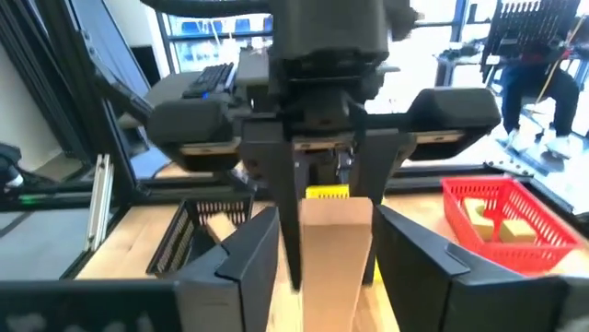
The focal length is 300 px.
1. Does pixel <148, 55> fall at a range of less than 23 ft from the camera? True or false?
true
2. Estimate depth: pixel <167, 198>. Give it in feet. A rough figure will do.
approximately 2 ft
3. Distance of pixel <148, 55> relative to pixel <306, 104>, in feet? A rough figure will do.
approximately 11 ft
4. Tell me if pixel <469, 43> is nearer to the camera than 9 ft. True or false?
true
